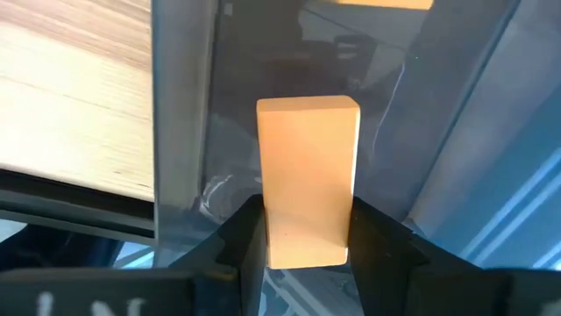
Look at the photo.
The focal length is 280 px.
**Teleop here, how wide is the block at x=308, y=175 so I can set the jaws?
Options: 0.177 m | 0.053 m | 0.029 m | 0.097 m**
0.029 m

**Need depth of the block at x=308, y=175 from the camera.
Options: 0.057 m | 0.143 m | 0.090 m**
0.090 m

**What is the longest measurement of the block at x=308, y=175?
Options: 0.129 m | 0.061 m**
0.061 m

